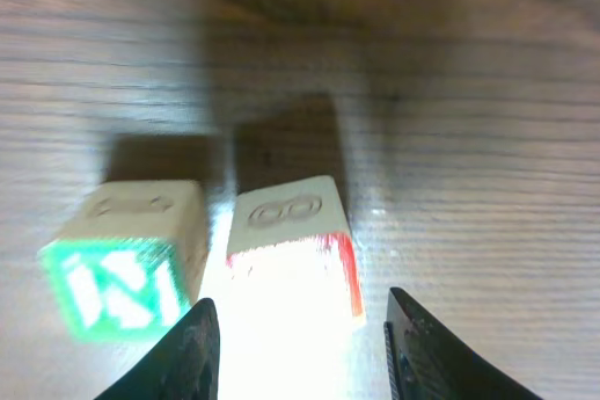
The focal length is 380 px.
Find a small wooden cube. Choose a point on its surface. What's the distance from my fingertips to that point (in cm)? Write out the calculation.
Where the fingertips would meet: at (291, 327), depth ≈ 9.5 cm
Small wooden cube: at (125, 254), depth ≈ 8.4 cm
Ahead = object depth - fingertip depth = 8.4 - 9.5 = -1.1 cm
Right of the fingertips ≈ -3.7 cm
Down from the fingertips ≈ -2.0 cm
Straight-line distance = sqrt(ahead^2 + right^2 + down^2) = sqrt((-1.1)^2 + (-3.7)^2 + (-2.0)^2) = 4.3 cm
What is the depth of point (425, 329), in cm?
7.2
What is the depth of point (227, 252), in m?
0.089
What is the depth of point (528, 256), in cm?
12.8
